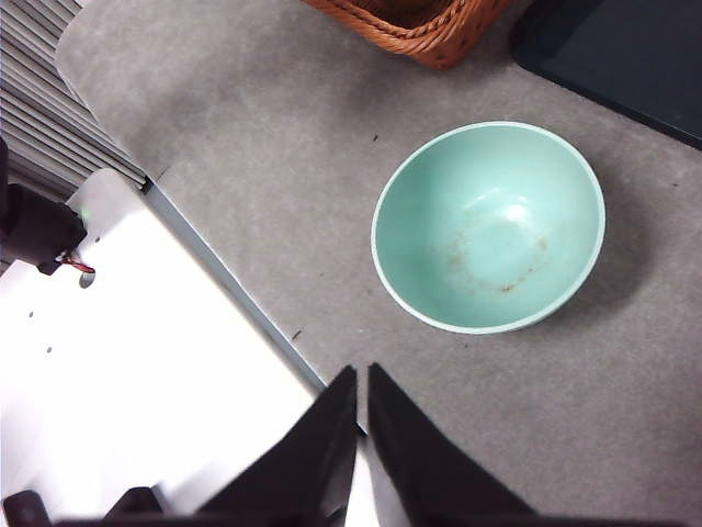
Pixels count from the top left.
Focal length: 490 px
**Please determine how far apart pixel (x=498, y=271) and pixel (x=575, y=477) are. (Unit: mm)**
117

**Is pixel (x=464, y=47) nearer the camera than pixel (x=434, y=417), or is it the reverse?**
pixel (x=434, y=417)

**What is the depth value of pixel (x=498, y=271), in mm?**
302

**Please compute the straight-line distance between pixel (x=225, y=116) and pixel (x=464, y=47). (Unit: mm)**
221

**the camera and pixel (x=402, y=99) less than 700 millimeters apart?**
Yes.

**Camera distance of pixel (x=595, y=352), in mm?**
267

**i need the depth for pixel (x=575, y=477)
(Unit: mm)**
252

